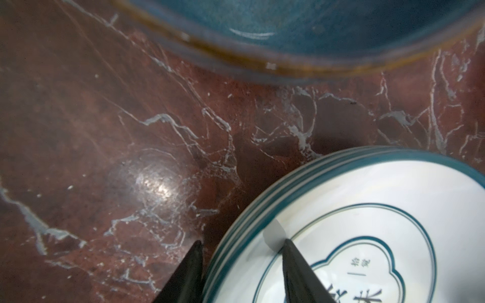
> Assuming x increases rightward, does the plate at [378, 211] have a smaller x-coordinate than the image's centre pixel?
no
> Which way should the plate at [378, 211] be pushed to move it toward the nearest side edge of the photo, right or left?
right
